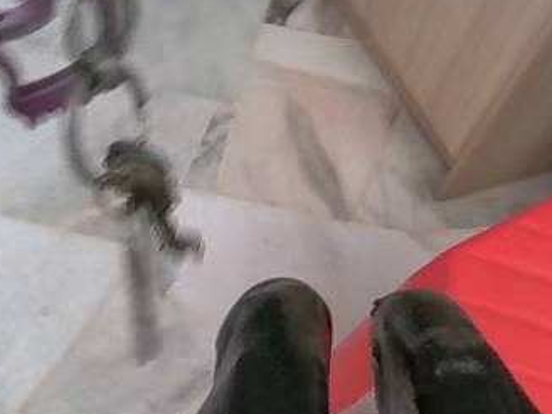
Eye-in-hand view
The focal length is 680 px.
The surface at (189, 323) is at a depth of 37.4 inches.
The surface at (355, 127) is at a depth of 48.3 inches.
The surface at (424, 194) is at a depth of 46.1 inches.
